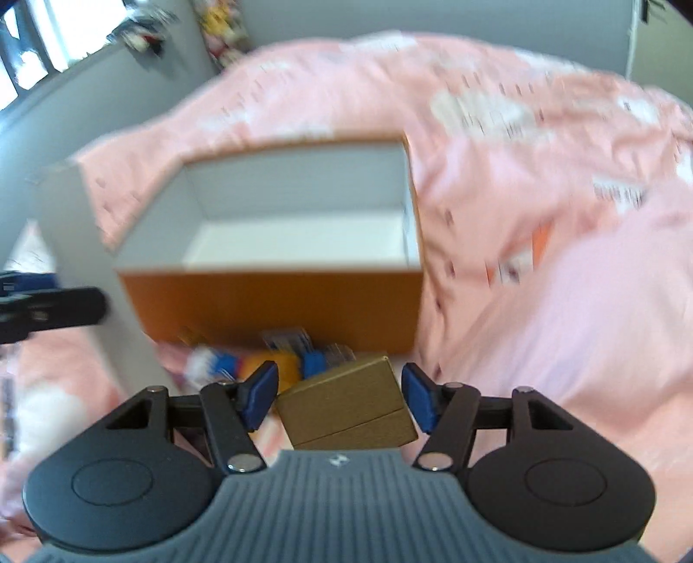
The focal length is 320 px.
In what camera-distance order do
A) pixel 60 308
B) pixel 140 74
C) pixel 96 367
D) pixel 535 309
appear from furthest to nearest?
pixel 140 74
pixel 96 367
pixel 535 309
pixel 60 308

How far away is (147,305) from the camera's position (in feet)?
0.871

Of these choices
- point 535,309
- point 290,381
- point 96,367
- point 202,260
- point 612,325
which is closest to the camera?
point 612,325

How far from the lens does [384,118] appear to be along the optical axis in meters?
0.436

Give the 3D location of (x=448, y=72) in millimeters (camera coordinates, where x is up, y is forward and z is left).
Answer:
(423, 488, -205)

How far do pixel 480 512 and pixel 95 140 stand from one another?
1.785 meters

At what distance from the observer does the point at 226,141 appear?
0.520 m

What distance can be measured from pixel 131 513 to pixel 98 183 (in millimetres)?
665

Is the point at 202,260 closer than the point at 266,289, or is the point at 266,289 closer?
the point at 266,289

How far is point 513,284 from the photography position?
0.963ft

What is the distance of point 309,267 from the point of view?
0.210m

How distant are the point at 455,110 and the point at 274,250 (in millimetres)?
386

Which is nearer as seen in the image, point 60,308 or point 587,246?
point 60,308

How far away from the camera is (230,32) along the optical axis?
55.85 inches

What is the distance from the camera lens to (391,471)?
53 mm

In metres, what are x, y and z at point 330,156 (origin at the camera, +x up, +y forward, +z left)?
(0.164, 0.359, 0.011)

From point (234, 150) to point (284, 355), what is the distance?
0.264m

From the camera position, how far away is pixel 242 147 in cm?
35.9

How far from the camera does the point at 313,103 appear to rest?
0.475m

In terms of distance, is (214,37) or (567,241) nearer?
(567,241)

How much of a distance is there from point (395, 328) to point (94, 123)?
5.562ft

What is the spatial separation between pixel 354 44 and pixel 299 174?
0.820 metres

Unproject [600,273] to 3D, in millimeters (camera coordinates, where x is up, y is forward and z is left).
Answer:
(16, 182, -191)
